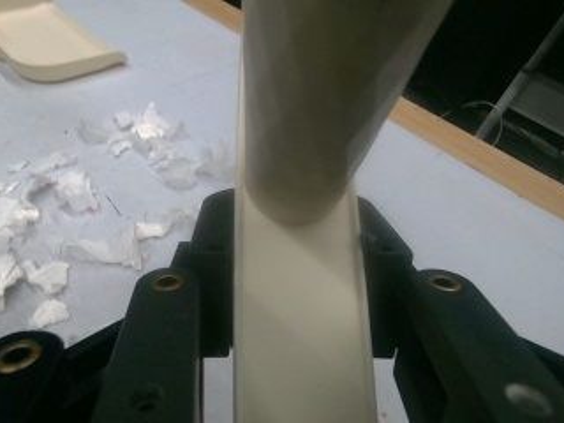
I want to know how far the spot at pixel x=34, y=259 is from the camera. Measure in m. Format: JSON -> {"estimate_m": 0.224}
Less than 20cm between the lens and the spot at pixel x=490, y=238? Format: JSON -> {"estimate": false}
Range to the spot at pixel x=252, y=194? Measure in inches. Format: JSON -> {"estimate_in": 3.5}
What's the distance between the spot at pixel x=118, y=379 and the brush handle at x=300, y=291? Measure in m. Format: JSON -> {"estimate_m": 0.040}
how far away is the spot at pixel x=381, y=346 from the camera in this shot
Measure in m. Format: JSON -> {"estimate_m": 0.082}
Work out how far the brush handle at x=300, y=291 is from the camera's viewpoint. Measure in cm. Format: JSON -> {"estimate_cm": 8.0}
